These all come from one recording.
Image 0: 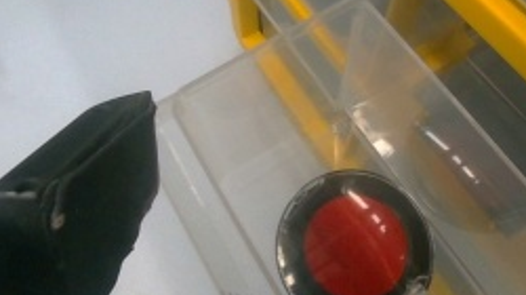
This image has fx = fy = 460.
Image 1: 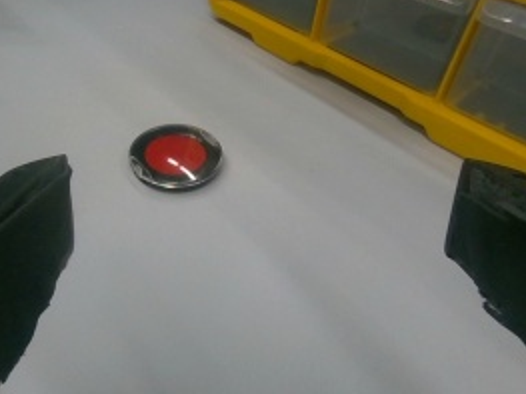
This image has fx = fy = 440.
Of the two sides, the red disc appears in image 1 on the left.
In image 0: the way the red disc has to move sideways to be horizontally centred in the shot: left.
